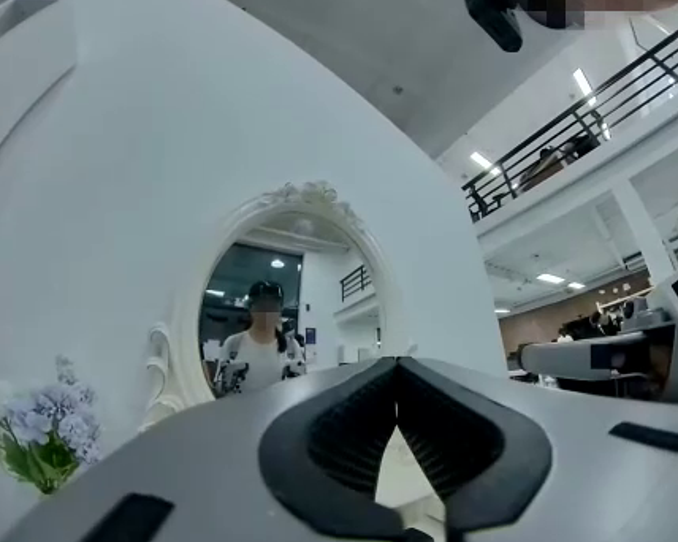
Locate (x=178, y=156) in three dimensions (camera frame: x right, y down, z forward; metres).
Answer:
(-0.429, -0.277, 0.543)

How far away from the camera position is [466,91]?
10.066ft

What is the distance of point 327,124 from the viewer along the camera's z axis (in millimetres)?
847

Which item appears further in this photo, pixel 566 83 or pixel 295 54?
pixel 566 83

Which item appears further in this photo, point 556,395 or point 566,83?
point 566,83

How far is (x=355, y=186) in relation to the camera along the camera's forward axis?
2.584 ft

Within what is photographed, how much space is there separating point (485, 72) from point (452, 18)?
3.575ft

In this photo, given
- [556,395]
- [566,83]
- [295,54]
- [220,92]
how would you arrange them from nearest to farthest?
1. [556,395]
2. [220,92]
3. [295,54]
4. [566,83]

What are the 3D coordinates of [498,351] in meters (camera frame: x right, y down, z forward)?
(0.668, 0.373, 0.880)

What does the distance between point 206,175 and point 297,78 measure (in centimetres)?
69.3

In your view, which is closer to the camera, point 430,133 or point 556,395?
point 556,395

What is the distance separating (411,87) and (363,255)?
4.221 meters

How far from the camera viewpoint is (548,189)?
2023mm

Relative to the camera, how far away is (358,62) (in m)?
3.106

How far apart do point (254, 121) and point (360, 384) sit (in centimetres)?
84.0

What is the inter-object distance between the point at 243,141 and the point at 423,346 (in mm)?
800

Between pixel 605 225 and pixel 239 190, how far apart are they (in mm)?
4392

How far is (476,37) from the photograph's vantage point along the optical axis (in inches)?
88.25

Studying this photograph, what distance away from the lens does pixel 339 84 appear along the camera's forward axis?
1.029 metres

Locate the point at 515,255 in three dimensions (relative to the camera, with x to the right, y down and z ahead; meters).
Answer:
(2.865, -0.178, 3.236)

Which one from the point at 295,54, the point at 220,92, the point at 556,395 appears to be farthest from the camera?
the point at 295,54

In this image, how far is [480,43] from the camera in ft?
7.542

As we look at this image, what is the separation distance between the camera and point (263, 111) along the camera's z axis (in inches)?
28.15
